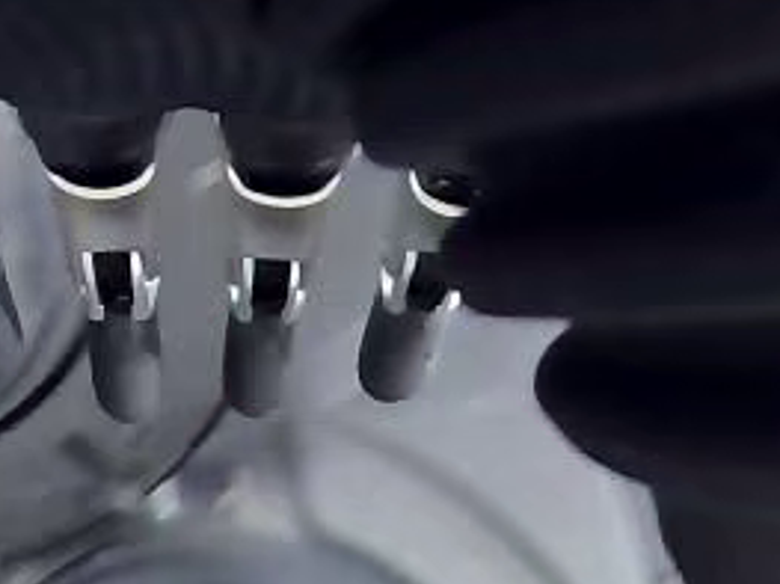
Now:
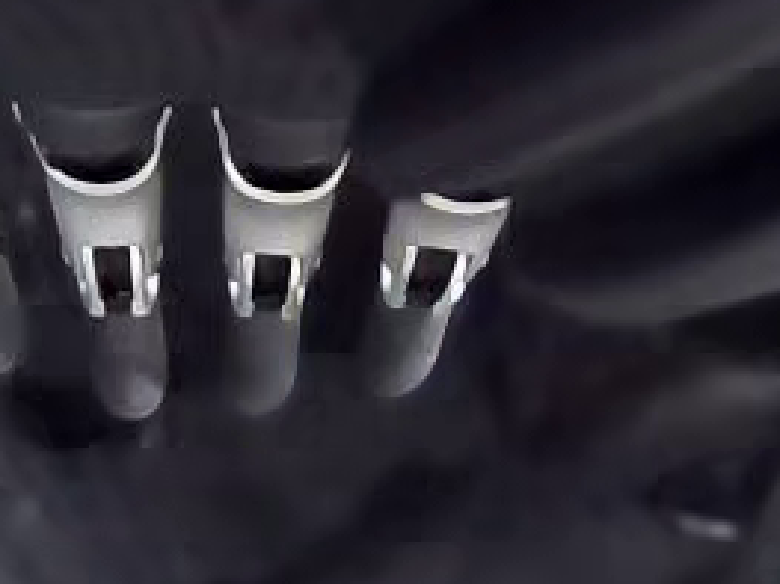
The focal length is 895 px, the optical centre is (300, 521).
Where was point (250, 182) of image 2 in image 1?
on the gripper
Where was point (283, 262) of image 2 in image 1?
on the gripper
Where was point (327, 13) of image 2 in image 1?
on the gripper
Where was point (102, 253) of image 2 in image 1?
on the gripper
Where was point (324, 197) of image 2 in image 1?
on the gripper
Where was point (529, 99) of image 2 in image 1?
on the gripper
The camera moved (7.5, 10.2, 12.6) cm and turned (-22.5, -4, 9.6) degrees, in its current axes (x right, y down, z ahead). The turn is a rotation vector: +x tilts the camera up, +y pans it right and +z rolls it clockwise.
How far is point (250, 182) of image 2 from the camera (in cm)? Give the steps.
Same point in image 1: it moves with the camera, so can't triangulate
Depth ≈ 10.9 cm
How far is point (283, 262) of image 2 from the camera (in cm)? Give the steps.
Same point in image 1: it moves with the camera, so can't triangulate
Depth ≈ 12.4 cm
